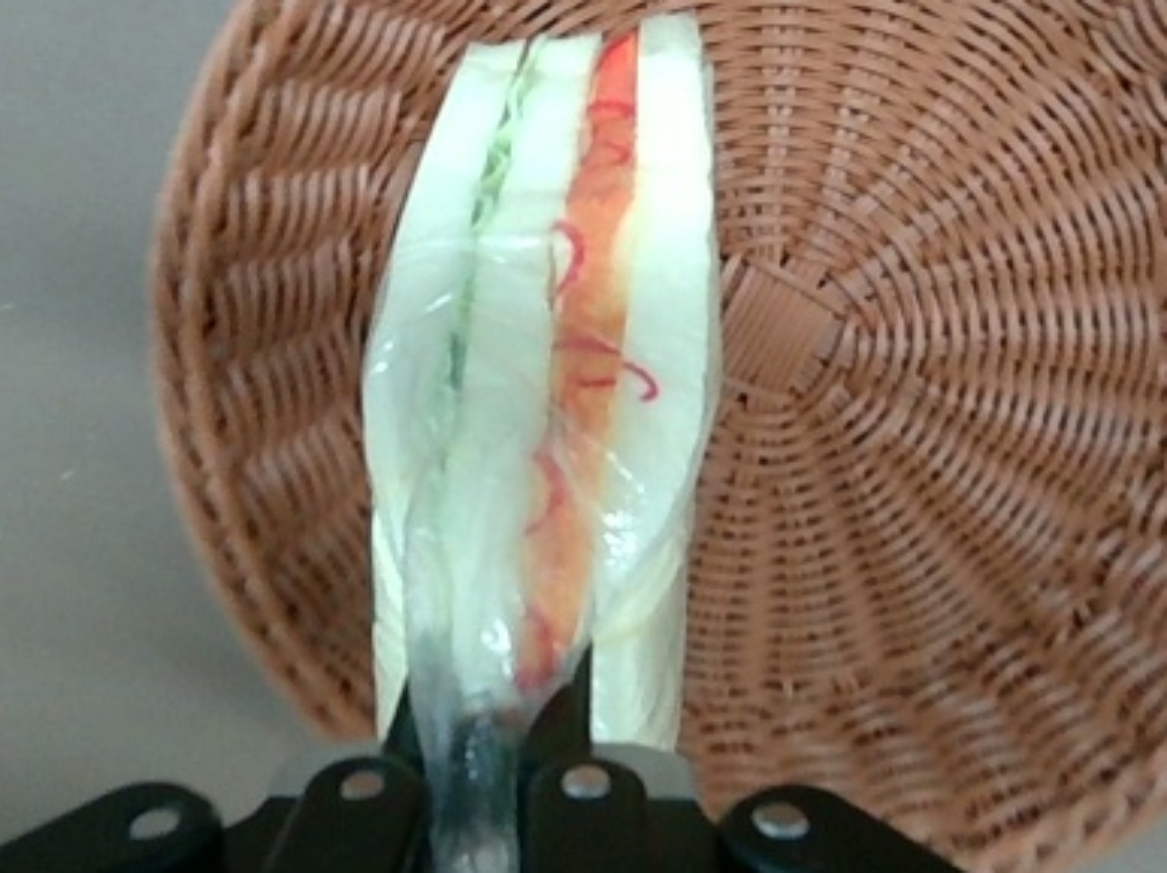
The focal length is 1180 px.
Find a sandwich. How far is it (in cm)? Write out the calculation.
Location: (536, 424)
Edge pixels: (373, 518), (693, 518)
Size in the image = 693 - 373 = 320 px
Physical size ≈ 4.3 cm
Depth = focal length * physical size / size in the image = 1180 * 4.3 / 320 = 15.9 cm
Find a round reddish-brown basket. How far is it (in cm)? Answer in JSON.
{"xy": [1074, 270], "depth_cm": 29.7}
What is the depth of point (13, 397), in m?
0.330
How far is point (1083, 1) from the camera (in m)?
0.287
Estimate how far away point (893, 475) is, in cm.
31.0
